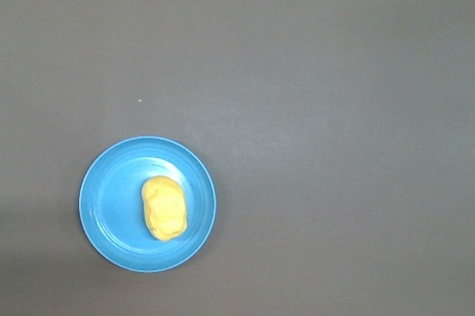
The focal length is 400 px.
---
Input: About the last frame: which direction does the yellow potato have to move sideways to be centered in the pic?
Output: Right
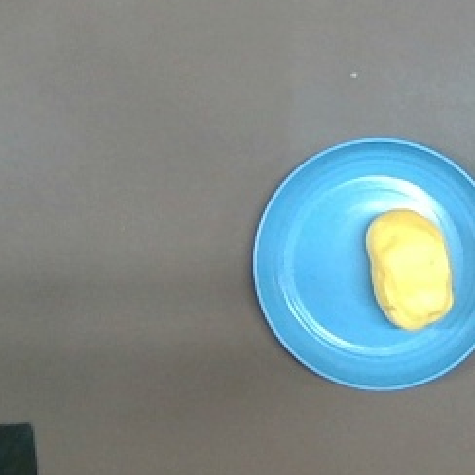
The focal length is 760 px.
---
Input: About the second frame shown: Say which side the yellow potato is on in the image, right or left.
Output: Right
